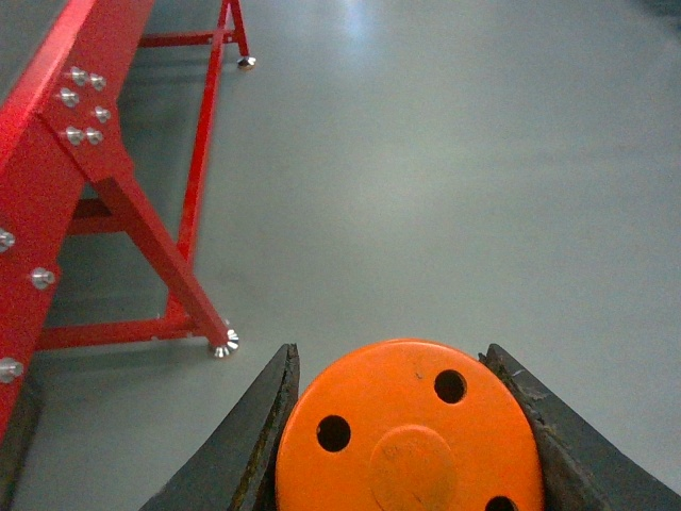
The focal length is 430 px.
From this vantage point, how far off is pixel <101, 104>? Measure in centimetres. Round it. Leave out the unit. 52
Of pixel <460, 413> and pixel <76, 151>, which is a longer way from the camera? pixel <76, 151>
Depth-wise, which is further back, pixel <405, 427> or pixel <34, 27>? pixel <34, 27>
What's the camera's distance to pixel <72, 110>? Measure in centimetres. Round it. Leave out the unit. 46
What's the distance from my viewpoint to pixel <42, 256>? Measure in centimetres. Round it. Leave out the unit. 40
Using depth, how far is pixel <34, 27> from pixel <405, 427>? Measure in centimetres. Round it. Leave out the unit. 63
